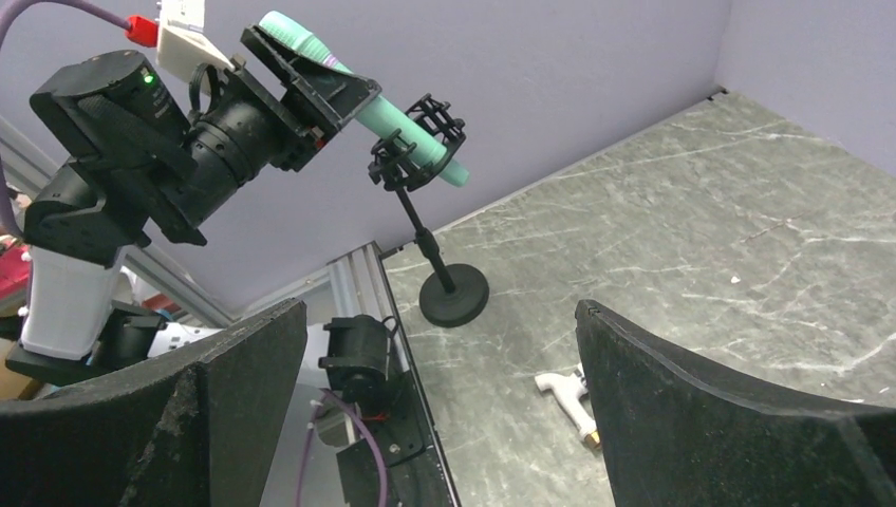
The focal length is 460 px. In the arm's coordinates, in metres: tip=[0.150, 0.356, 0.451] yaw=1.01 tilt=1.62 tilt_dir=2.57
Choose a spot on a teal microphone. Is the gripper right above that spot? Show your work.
Teal microphone: pixel (384, 118)
Spot straight below the gripper: below the picture
Error right in the picture ≈ -0.093 m
Error up in the picture ≈ 0.295 m
Picture right, in the arm's axes = (cos(yaw), sin(yaw)) = (cos(1.01), sin(1.01)) = (0.532, 0.847)
Picture up, in the arm's axes = (-sin(yaw), cos(yaw)) = (-0.847, 0.532)
Move = error right × picture right + error up × picture up = -0.093 × (0.532, 0.847) + 0.295 × (-0.847, 0.532) = (-0.299, 0.078) m
New position = tip + move = (0.150, 0.356) + (-0.299, 0.078) = (-0.149, 0.434) m
Distance to move = √((-0.299)² + 0.078²) = 0.309 m
Lined up (within 0.02 m)? 0.309 ≥ 0.02, so no
